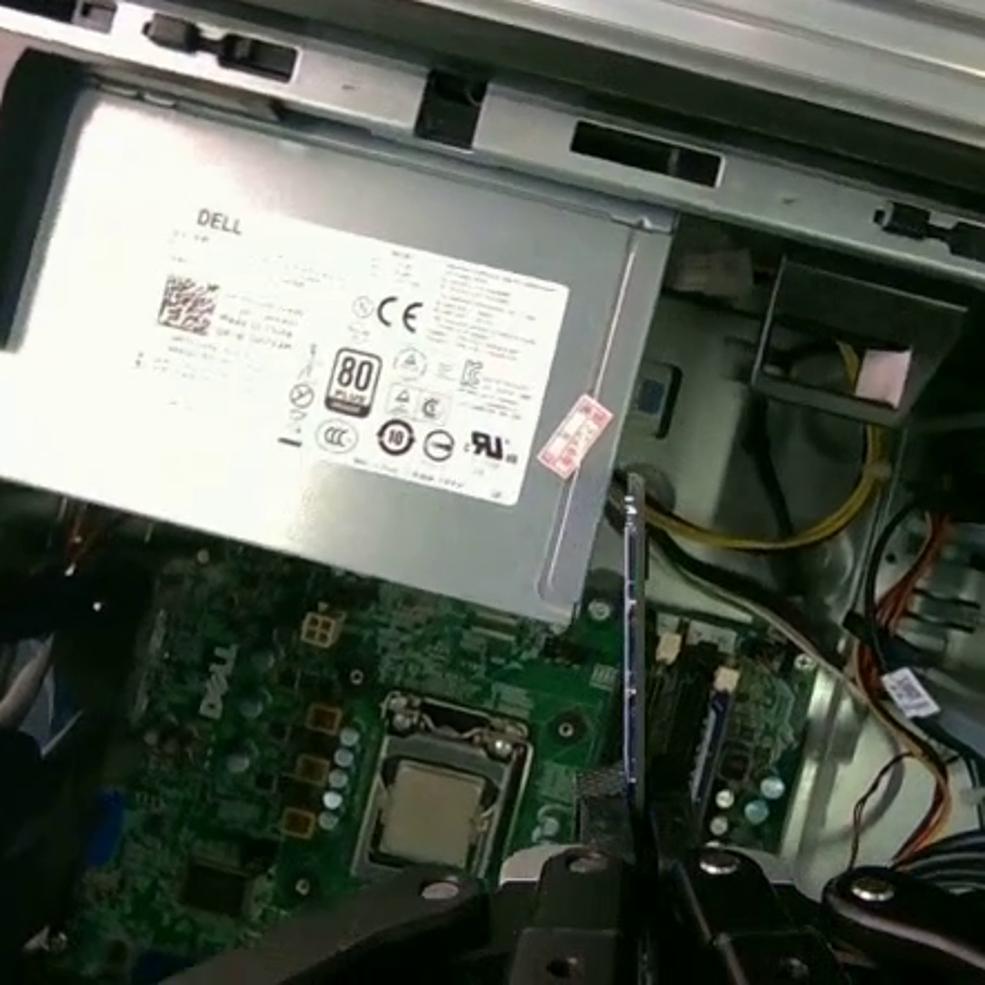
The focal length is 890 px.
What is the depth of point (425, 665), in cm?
30.5
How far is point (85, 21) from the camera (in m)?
0.16
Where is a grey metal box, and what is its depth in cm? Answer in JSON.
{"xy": [225, 367], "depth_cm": 16.5}
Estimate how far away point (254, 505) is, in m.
0.17
